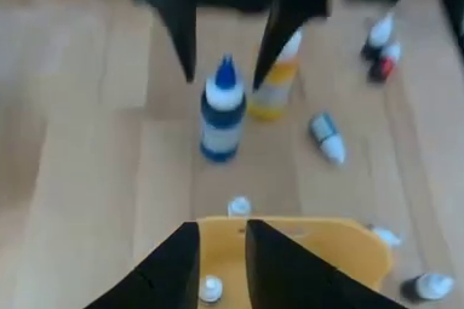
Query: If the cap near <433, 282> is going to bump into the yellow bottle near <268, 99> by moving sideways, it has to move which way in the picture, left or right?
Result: left
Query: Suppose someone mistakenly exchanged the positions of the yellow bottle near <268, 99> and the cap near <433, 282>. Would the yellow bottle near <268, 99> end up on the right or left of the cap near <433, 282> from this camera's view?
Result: right
